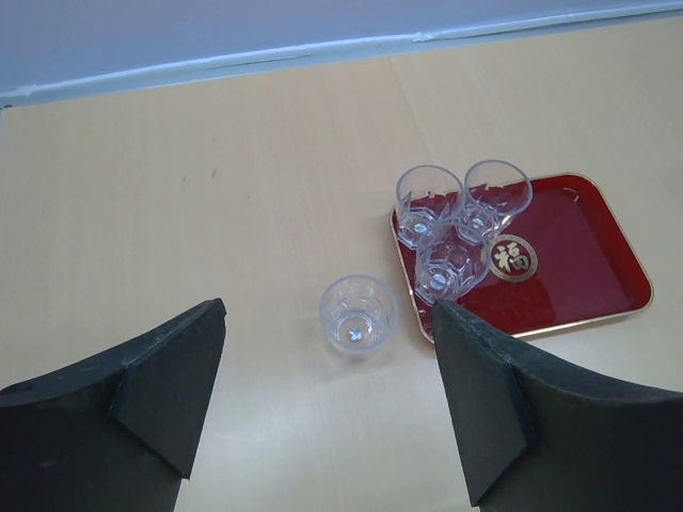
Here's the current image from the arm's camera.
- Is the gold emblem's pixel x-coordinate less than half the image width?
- No.
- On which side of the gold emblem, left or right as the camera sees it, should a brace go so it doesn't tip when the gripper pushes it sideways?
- Right.
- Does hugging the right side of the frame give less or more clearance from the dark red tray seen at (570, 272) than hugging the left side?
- Less.
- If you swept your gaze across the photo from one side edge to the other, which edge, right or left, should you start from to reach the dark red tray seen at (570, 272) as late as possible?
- Left.
